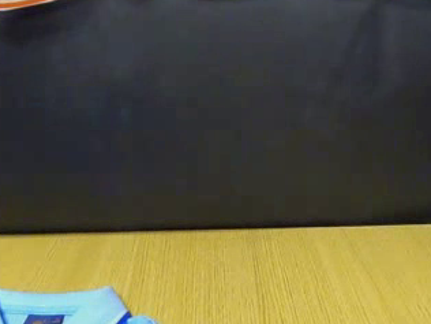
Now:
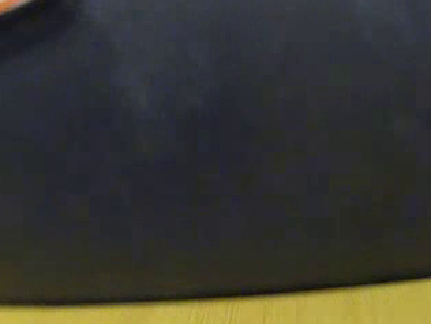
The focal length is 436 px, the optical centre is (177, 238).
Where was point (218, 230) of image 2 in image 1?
[161, 180]
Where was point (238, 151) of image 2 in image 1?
[183, 126]
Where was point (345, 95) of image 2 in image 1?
[263, 96]
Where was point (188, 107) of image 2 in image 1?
[154, 92]
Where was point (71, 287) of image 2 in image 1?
[39, 220]
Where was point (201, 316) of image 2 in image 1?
[141, 243]
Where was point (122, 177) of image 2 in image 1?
[97, 136]
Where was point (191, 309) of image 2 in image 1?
[134, 239]
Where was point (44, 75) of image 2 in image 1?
[52, 56]
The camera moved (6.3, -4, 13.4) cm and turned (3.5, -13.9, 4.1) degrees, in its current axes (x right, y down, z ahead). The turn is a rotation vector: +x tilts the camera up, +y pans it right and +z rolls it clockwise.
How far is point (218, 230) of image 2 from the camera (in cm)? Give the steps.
Same point in image 1: (161, 180)
Lens distortion: too large to triangulate
Estimated depth ≈ 35.7 cm
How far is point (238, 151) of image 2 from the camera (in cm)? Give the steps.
Same point in image 1: (183, 126)
Lens distortion: too large to triangulate
Estimated depth ≈ 31.9 cm
